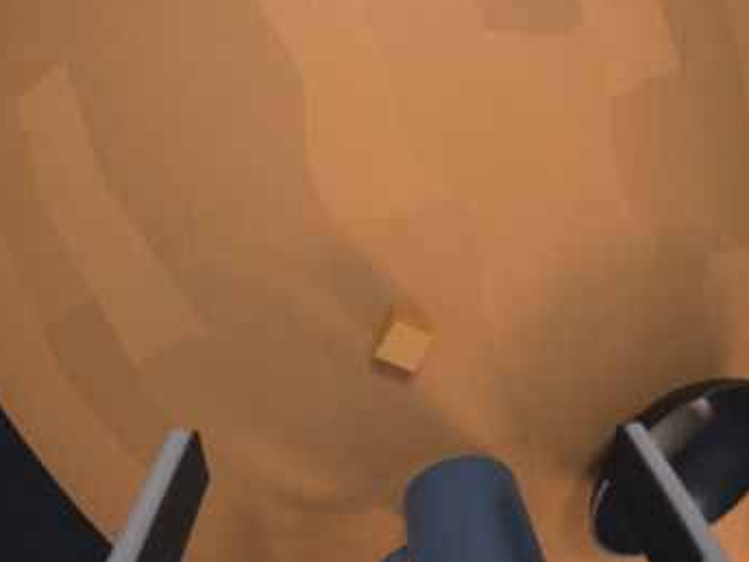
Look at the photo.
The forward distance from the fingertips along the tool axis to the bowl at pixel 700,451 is 0.117 m.
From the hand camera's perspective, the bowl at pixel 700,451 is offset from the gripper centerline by 0.131 m down.
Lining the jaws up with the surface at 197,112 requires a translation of 0.082 m to the left and 0.069 m up.
